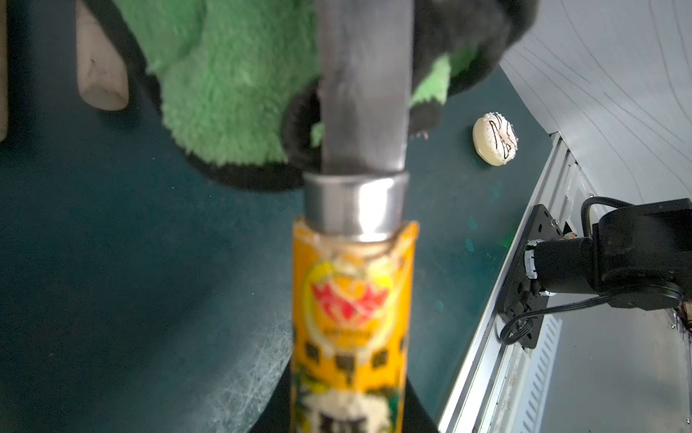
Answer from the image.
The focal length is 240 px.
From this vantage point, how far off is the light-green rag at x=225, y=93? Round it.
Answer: 6 cm.
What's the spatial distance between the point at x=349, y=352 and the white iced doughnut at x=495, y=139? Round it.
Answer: 36 cm.
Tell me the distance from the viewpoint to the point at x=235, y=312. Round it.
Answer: 17 cm.
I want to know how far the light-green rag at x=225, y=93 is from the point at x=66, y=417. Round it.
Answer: 18 cm.
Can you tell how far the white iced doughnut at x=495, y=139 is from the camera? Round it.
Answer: 32 cm.
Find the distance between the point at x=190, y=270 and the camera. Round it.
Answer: 16 cm.
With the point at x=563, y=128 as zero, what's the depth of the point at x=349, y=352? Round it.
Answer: -42 cm.
